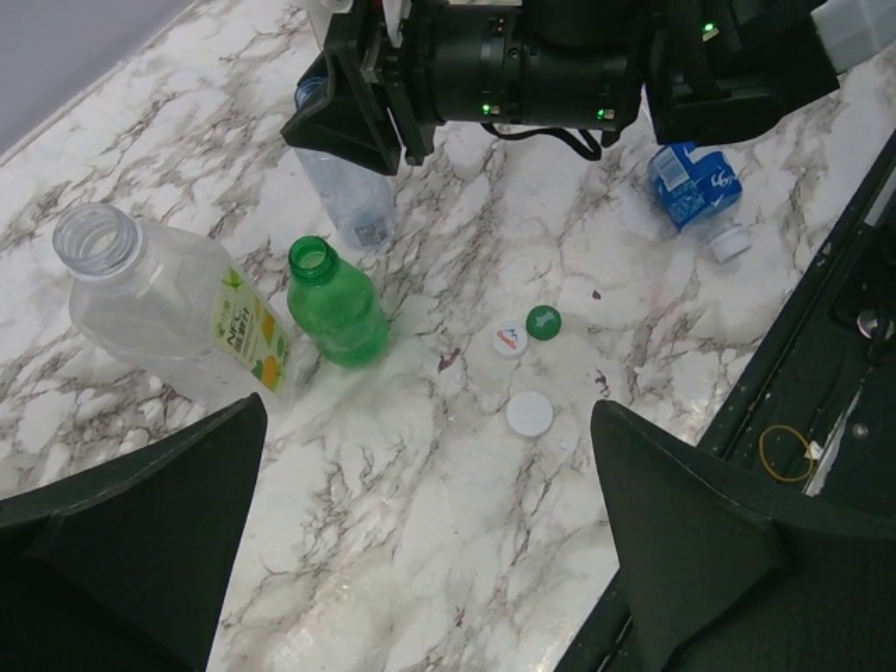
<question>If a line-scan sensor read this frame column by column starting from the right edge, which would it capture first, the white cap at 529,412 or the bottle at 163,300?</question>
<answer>the white cap</answer>
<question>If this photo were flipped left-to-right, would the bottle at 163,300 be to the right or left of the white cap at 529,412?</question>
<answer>right</answer>
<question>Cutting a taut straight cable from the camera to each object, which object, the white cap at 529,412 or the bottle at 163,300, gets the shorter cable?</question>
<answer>the bottle</answer>
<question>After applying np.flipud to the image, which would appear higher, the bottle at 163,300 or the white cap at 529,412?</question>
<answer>the white cap</answer>
